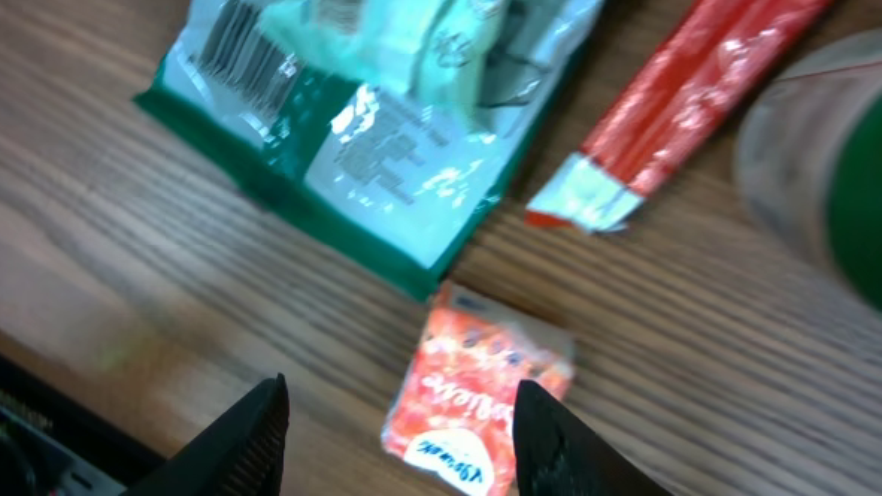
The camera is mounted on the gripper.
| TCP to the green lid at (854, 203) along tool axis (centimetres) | 1 |
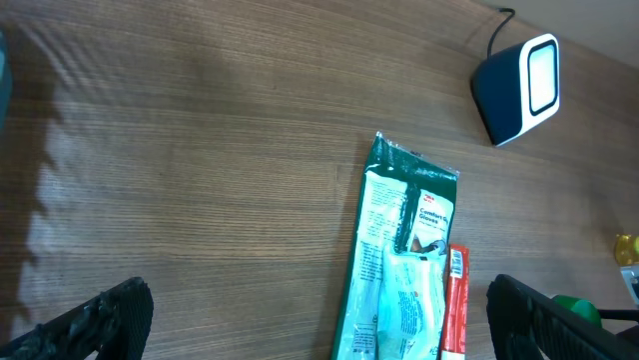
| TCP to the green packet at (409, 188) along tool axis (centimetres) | 26 |
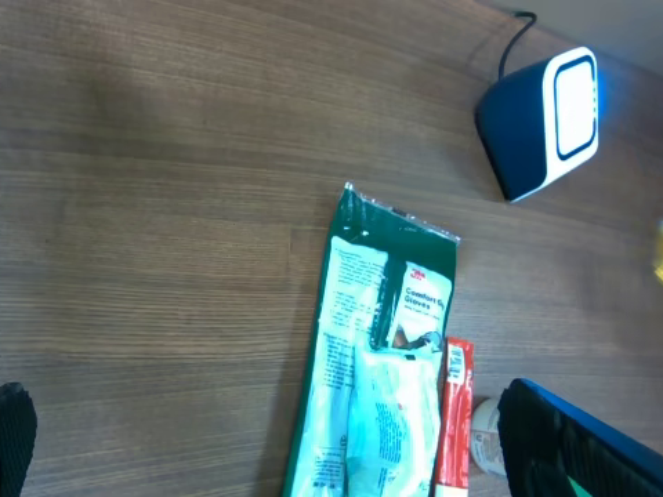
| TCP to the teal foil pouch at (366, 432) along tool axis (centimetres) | 16 |
